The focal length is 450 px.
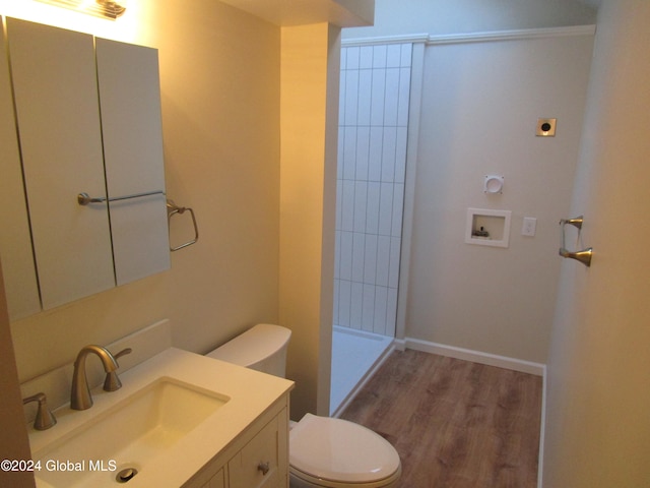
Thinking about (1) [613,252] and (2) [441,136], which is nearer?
(1) [613,252]

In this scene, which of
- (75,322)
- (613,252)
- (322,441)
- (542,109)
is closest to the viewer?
(613,252)

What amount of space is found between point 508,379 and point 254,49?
2.58m

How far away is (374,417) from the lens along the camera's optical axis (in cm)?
262

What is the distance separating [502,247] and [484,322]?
0.56 metres

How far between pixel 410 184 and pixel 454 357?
4.28 ft

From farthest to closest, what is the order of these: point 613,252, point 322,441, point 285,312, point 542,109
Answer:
point 542,109
point 285,312
point 322,441
point 613,252

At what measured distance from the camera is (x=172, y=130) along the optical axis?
1.48m

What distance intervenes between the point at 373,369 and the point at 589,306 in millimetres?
1930

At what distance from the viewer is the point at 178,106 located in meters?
1.50

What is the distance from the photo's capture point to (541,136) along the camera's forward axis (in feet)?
9.09

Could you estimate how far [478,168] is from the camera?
2.96 meters

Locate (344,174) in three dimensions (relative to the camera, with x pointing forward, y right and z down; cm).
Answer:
(331, 14, -51)

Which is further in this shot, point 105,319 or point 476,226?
point 476,226

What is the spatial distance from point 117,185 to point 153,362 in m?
0.59

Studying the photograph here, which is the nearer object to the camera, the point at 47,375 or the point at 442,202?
the point at 47,375

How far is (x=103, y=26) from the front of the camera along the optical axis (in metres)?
1.23

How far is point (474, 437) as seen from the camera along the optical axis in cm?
245

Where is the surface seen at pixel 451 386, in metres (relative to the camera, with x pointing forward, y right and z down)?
(2.95, 0.82, 0.93)

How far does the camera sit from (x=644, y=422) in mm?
615

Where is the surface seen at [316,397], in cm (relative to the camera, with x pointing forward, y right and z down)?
(224, -4, 76)

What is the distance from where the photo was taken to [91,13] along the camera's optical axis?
118cm

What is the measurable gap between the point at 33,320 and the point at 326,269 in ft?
4.11
